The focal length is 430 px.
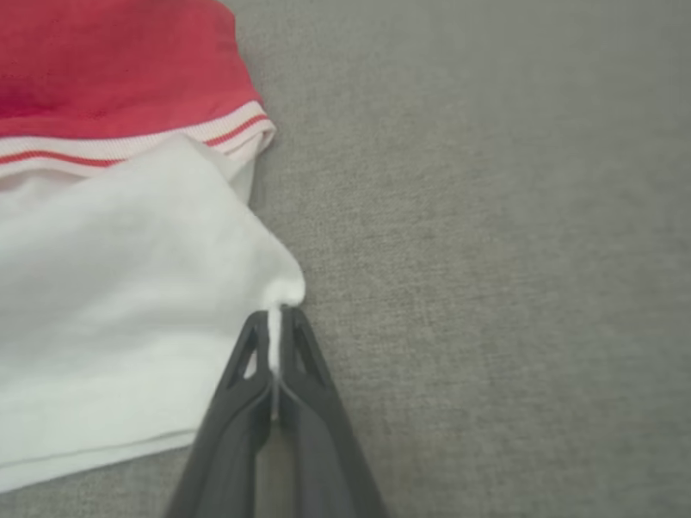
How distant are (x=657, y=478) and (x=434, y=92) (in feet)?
0.379

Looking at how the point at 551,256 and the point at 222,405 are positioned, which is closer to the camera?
the point at 222,405

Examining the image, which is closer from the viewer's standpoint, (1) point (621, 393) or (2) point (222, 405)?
(2) point (222, 405)

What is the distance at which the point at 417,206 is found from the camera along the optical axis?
4.80 inches

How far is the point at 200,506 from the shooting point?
54 millimetres

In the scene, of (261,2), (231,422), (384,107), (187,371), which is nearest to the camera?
(231,422)

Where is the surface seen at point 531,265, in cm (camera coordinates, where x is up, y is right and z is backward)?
(-0.1, 4.4, -11.1)

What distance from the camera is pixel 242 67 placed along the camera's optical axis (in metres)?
0.139

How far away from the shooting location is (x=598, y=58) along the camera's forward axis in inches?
5.84

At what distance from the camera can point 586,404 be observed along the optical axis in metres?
0.094

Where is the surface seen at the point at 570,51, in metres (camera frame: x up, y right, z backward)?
(0.069, 0.073, -0.152)

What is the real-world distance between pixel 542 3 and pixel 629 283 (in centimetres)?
11.9

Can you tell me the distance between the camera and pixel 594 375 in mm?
97

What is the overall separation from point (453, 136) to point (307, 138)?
0.145 feet

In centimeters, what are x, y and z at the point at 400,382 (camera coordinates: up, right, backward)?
(-2.7, 1.2, -9.7)

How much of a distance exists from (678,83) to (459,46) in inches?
2.57

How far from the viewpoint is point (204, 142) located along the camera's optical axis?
0.120 meters

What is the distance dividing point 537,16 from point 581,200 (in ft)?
0.284

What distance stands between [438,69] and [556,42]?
0.040 m

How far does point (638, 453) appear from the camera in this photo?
0.090 m

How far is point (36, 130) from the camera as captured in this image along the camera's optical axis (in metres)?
0.102

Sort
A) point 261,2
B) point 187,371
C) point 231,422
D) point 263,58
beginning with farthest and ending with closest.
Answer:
point 261,2, point 263,58, point 187,371, point 231,422

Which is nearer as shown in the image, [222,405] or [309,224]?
[222,405]
